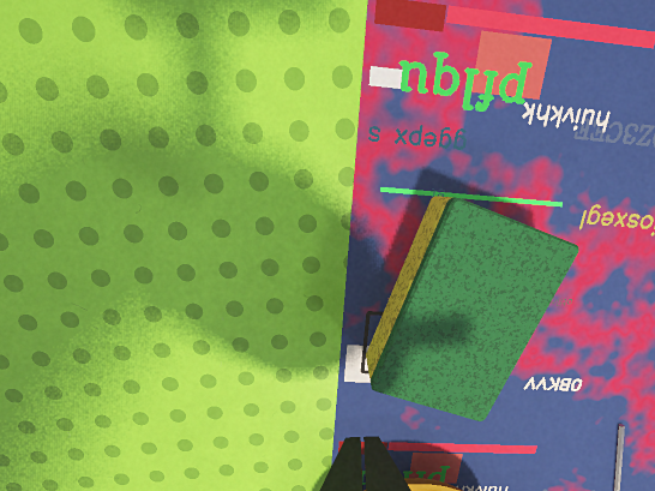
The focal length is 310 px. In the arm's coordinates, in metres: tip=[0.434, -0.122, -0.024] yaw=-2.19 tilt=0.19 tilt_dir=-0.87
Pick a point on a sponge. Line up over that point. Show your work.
Sponge: at (464, 307)
Spot straight below the gripper: (352, 352)
Gap right in the image ≈ 0.045 m
Gap up in the image ≈ 0.033 m
Image right, in the arm's axes = (cos(yaw), sin(yaw)) = (cos(-2.19), sin(-2.19)) = (-0.580, -0.814)
Image up, in the arm's axes = (-sin(yaw), cos(yaw)) = (0.814, -0.580)
Move = gap right × image right + gap up × image up = 0.045 × (-0.580, -0.814) + 0.033 × (0.814, -0.580) = (0.001, -0.056) m
New position = tip + move = (0.434, -0.122) + (0.001, -0.056) = (0.435, -0.178) m
Distance to move = √(0.001² + (-0.056)²) = 0.056 m
Lined up already (within 0.02 m)? 0.056 ≥ 0.02, so no
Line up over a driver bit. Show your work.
Driver bit: at (619, 459)
Spot straight below the gripper: (352, 352)
Gap right in the image ≈ 0.155 m
Gap up in the image ≈ -0.079 m
Image right, in the arm's axes = (cos(yaw), sin(yaw)) = (cos(-2.19), sin(-2.19)) = (-0.580, -0.814)
Image up, in the arm's axes = (-sin(yaw), cos(yaw)) = (0.814, -0.580)
Move = gap right × image right + gap up × image up = 0.155 × (-0.580, -0.814) + (-0.079) × (0.814, -0.580) = (-0.154, -0.080) m
New position = tip + move = (0.434, -0.122) + (-0.154, -0.080) = (0.280, -0.202) m
Distance to move = √((-0.154)² + (-0.080)²) = 0.174 m
Lined up already (within 0.02 m)? 0.174 ≥ 0.02, so no
